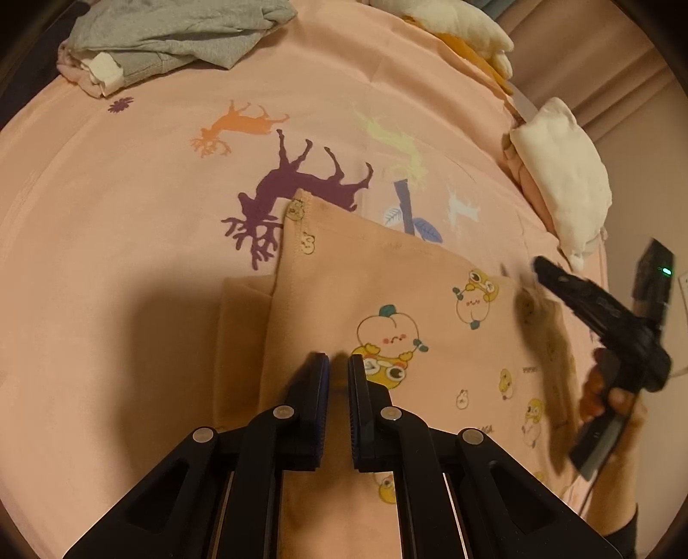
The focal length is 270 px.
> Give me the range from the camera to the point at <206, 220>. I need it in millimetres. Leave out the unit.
124
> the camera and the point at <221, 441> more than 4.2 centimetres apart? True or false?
True
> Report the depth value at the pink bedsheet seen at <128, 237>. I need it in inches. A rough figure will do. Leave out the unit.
4
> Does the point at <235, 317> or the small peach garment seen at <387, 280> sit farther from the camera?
small peach garment seen at <387, 280>
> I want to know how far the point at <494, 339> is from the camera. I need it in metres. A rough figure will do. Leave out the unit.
0.18
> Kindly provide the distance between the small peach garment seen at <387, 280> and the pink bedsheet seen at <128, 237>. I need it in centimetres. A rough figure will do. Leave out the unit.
15
